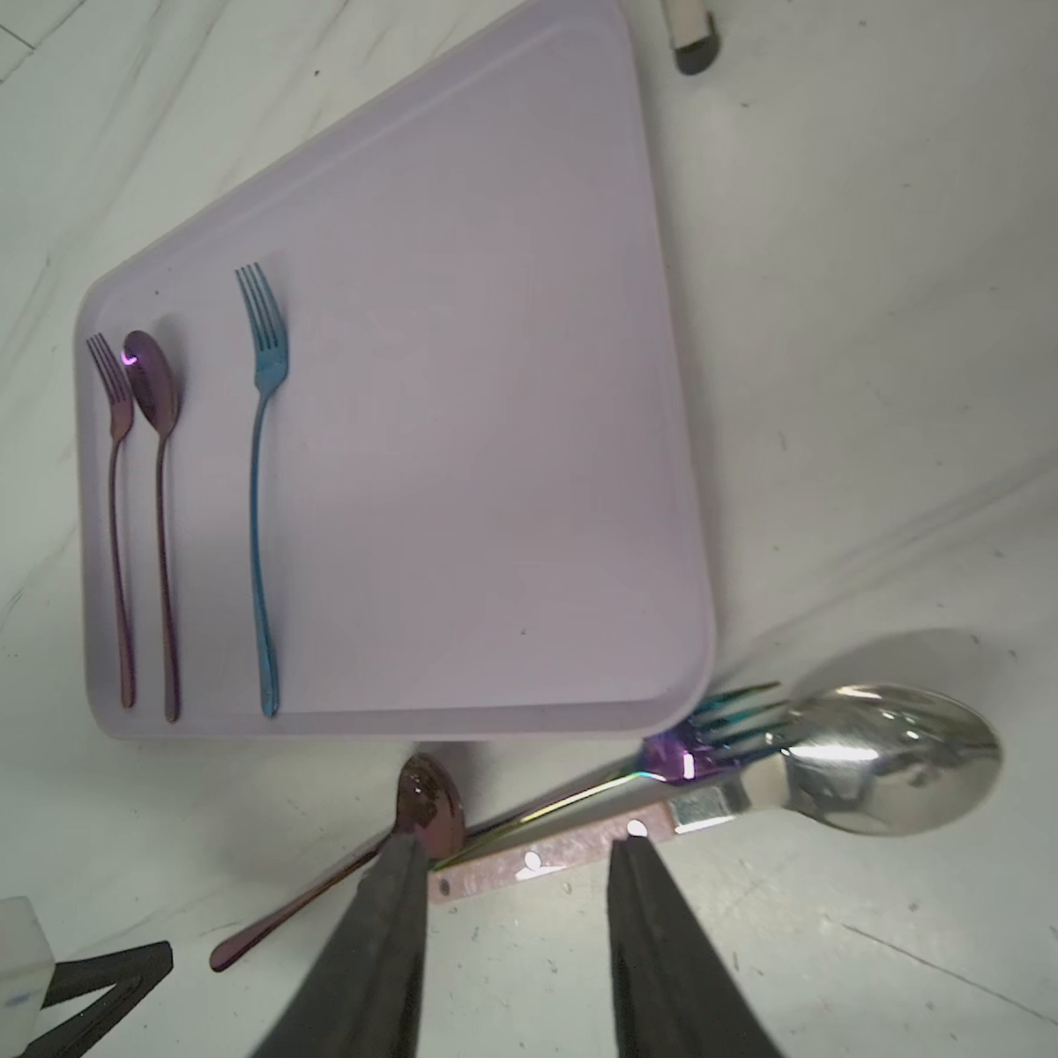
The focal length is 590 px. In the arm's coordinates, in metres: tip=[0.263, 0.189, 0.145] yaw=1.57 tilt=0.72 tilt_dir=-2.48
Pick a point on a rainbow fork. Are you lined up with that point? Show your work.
Rainbow fork: pixel (673, 756)
Spot straight below the gripper: (697, 717)
Error right in the picture ≈ -0.008 m
Error up in the picture ≈ -0.013 m
Picture right, in the arm's axes = (cos(yaw), sin(yaw)) = (cos(1.57), sin(1.57)) = (0.001, 1.000)
Picture up, in the arm's axes = (-sin(yaw), cos(yaw)) = (-1.000, 0.001)
Move = error right × picture right + error up × picture up = -0.008 × (0.001, 1.000) + (-0.013) × (-1.000, 0.001) = (0.013, -0.008) m
Target = tip + move = (0.263, 0.189) + (0.013, -0.008) = (0.276, 0.181) m
Length of the move = √(0.013² + (-0.008)²) = 0.015 m
Lined up (within 0.02 m)? 0.015 < 0.02, so yes
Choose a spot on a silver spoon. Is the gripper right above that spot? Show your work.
Silver spoon: pixel (883, 757)
Spot straight below the gripper: (697, 717)
Error right in the picture ≈ 0.055 m
Error up in the picture ≈ -0.001 m
Picture right, in the arm's axes = (cos(yaw), sin(yaw)) = (cos(1.57), sin(1.57)) = (0.001, 1.000)
Picture up, in the arm's axes = (-sin(yaw), cos(yaw)) = (-1.000, 0.001)
Move = error right × picture right + error up × picture up = 0.055 × (0.001, 1.000) + (-0.001) × (-1.000, 0.001) = (0.001, 0.055) m
Target = tip + move = (0.263, 0.189) + (0.001, 0.055) = (0.264, 0.244) m
Length of the move = √(0.001² + 0.055²) = 0.055 m
Lined up (within 0.02 m)? 0.055 ≥ 0.02, so no
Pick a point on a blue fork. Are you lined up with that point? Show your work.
Blue fork: pixel (269, 366)
Spot straight below the gripper: (697, 717)
Error right in the picture ≈ -0.220 m
Error up in the picture ≈ 0.148 m
Picture right, in the arm's axes = (cos(yaw), sin(yaw)) = (cos(1.57), sin(1.57)) = (0.001, 1.000)
Picture up, in the arm's axes = (-sin(yaw), cos(yaw)) = (-1.000, 0.001)
Move = error right × picture right + error up × picture up = -0.220 × (0.001, 1.000) + 0.148 × (-1.000, 0.001) = (-0.148, -0.220) m
Target = tip + move = (0.263, 0.189) + (-0.148, -0.220) = (0.115, -0.031) m
Length of the move = √((-0.148)² + (-0.220)²) = 0.265 m
Lined up (within 0.02 m)? 0.265 ≥ 0.02, so no
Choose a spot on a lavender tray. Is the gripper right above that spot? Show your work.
Lavender tray: pixel (473, 413)
Spot straight below the gripper: (697, 717)
Error right in the picture ≈ -0.092 m
Error up in the picture ≈ 0.110 m
Picture right, in the arm's axes = (cos(yaw), sin(yaw)) = (cos(1.57), sin(1.57)) = (0.001, 1.000)
Picture up, in the arm's axes = (-sin(yaw), cos(yaw)) = (-1.000, 0.001)
Move = error right × picture right + error up × picture up = -0.092 × (0.001, 1.000) + 0.110 × (-1.000, 0.001) = (-0.110, -0.092) m
Target = tip + move = (0.263, 0.189) + (-0.110, -0.092) = (0.153, 0.097) m
Length of the move = √((-0.110)² + (-0.092)²) = 0.143 m
Lined up (within 0.02 m)? 0.143 ≥ 0.02, so no
